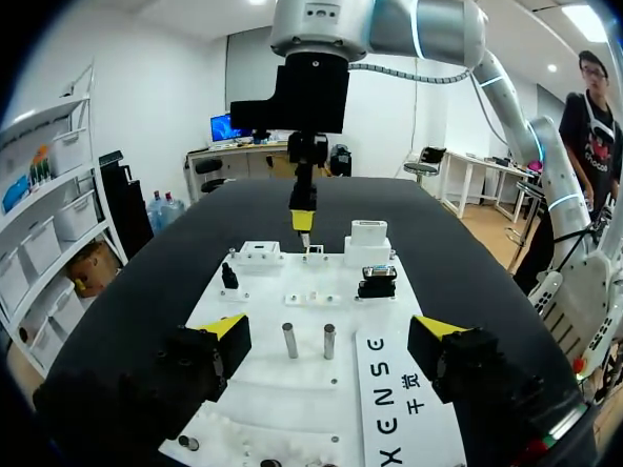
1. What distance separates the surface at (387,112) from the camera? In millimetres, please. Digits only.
2412
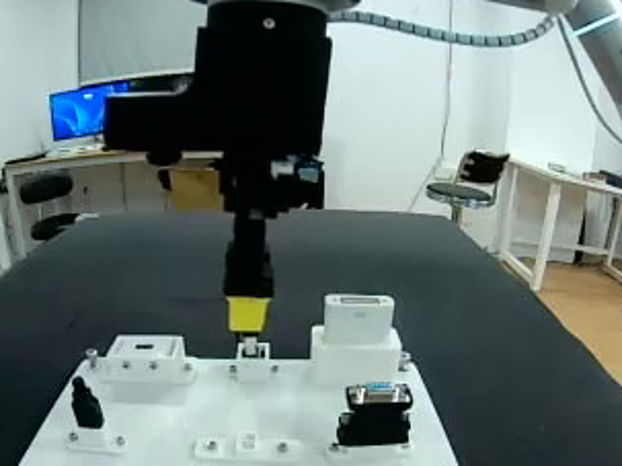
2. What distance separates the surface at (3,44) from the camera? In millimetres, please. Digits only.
1954
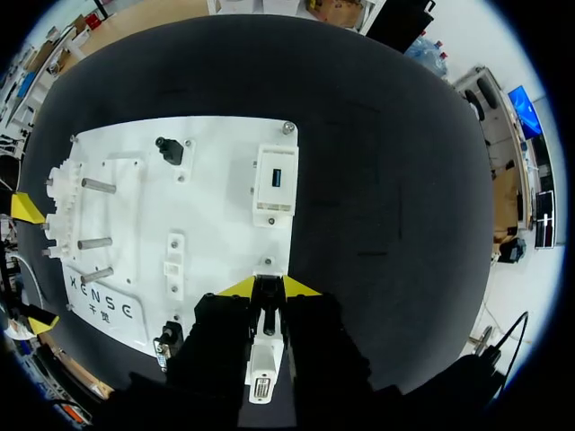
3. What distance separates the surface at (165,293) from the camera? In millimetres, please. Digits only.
136
